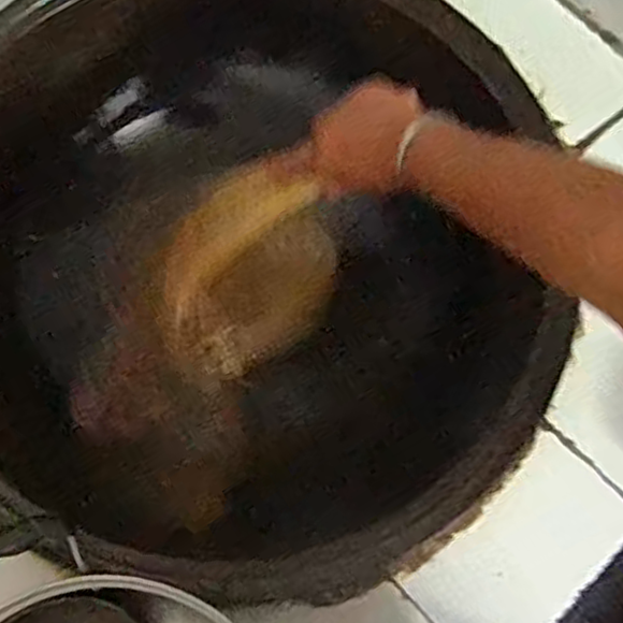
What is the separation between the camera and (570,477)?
23.11 inches

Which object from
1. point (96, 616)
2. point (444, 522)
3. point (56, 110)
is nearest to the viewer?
point (96, 616)

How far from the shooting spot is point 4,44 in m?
0.615

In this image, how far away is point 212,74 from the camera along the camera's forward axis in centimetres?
67.6

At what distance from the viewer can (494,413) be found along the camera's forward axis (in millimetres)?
599

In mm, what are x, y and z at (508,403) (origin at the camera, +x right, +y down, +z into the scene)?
(154, 72, 596)

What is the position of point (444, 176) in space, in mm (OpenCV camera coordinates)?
(83, -87, 467)

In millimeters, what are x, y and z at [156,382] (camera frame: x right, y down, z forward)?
(-150, 68, 680)

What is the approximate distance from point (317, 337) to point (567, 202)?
37.3cm

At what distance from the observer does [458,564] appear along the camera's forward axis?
0.561 meters

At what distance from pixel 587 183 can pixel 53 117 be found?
0.479m

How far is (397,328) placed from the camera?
2.255ft

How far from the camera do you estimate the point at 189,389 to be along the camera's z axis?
2.264 ft

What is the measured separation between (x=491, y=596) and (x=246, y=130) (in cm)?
45.5

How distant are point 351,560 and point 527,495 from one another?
0.144 metres

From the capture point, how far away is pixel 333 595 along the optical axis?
1.783 ft

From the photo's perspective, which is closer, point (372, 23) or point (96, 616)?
point (96, 616)

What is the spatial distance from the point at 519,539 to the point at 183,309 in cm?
36.0

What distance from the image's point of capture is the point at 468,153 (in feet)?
1.452

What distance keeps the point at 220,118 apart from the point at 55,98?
0.520 feet

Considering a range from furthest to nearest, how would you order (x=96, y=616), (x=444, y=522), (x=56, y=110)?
(x=56, y=110)
(x=444, y=522)
(x=96, y=616)

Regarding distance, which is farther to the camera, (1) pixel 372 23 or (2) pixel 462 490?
(1) pixel 372 23
